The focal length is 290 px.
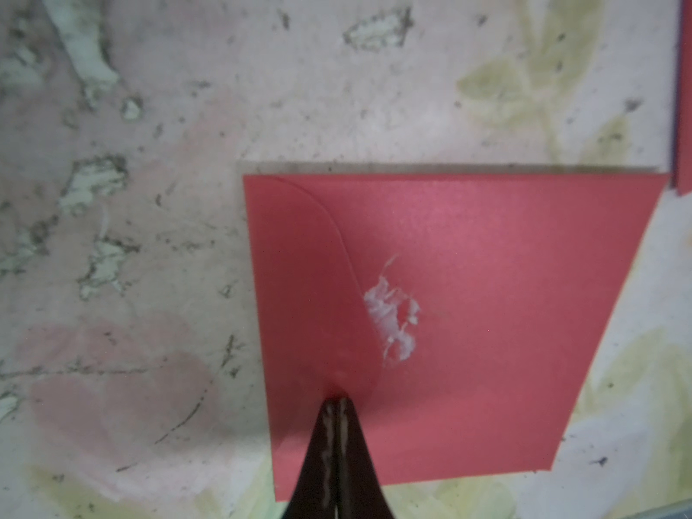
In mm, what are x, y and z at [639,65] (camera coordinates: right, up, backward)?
(70, 43, -71)

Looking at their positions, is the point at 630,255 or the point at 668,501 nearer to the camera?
the point at 630,255

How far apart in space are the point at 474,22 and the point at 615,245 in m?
0.070

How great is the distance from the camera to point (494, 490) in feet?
0.409

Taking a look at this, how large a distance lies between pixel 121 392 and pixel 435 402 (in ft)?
0.320

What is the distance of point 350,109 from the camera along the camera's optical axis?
0.216ft

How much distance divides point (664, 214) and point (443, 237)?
0.219 ft

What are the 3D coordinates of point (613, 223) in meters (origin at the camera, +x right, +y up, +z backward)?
(0.074, 0.009, -0.083)

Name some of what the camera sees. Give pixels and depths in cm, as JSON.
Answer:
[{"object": "square red paper envelope", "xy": [511, 278], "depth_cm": 8.5}]

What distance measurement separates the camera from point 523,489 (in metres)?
0.127

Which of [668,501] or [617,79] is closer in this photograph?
[617,79]

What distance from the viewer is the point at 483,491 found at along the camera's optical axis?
124 mm

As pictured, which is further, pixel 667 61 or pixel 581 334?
pixel 581 334

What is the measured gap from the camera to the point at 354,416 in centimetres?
8.6

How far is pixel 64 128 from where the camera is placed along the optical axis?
0.060m

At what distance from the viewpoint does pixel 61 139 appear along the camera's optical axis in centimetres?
6.0

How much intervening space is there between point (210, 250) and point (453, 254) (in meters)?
0.064

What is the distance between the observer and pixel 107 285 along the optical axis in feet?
0.240
